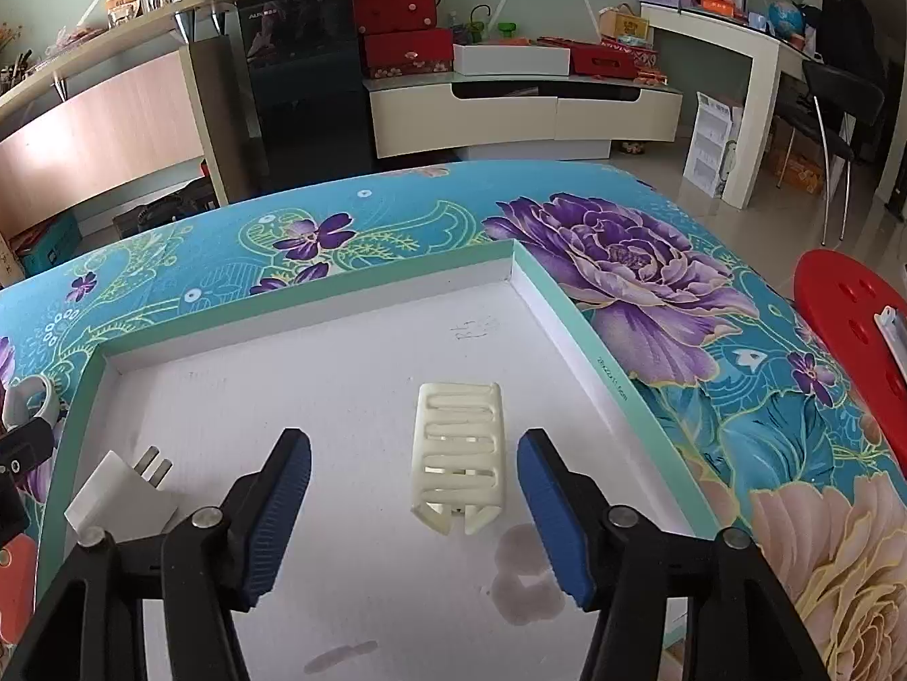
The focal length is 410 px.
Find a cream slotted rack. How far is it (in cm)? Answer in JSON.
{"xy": [460, 451], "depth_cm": 13.3}
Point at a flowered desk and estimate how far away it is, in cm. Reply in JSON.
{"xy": [649, 272], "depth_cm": 26.2}
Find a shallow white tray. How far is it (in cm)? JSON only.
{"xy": [305, 339], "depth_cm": 24.3}
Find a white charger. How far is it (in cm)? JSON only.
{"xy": [116, 495], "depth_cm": 13.2}
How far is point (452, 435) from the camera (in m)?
0.14
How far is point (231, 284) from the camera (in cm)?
29.1
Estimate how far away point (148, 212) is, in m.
0.89
